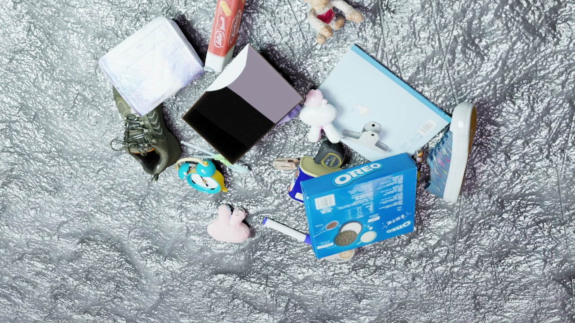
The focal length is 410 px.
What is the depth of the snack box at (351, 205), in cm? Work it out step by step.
Edge pixels: (307, 220), (416, 189)
Actual size ≈ 24.6 cm
Apparent size = √((416 − 307)² + (220 − 189)²) = 113 px
Depth = focal length × actual size ÷ apparent size = 410 × 24.6 ÷ 113 = 89.3 cm
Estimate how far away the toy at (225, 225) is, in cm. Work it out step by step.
Edge pixels: (206, 229), (249, 229)
Actual size ≈ 10.9 cm
Apparent size = 249 − 206 = 43 px
Depth = focal length × actual size ÷ apparent size = 410 × 10.9 ÷ 43 = 103.9 cm
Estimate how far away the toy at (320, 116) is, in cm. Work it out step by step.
Edge pixels: (310, 89), (318, 141)
Actual size ≈ 10.4 cm
Apparent size = √((318 − 310)² + (141 − 89)²) = 53 px
Depth = focal length × actual size ÷ apparent size = 410 × 10.4 ÷ 53 = 80.5 cm
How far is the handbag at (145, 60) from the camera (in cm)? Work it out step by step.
Edge pixels: (116, 90), (187, 40)
Actual size ≈ 16.4 cm
Apparent size = √((187 − 116)² + (90 − 40)²) = 87 px
Depth = focal length × actual size ÷ apparent size = 410 × 16.4 ÷ 87 = 77.3 cm
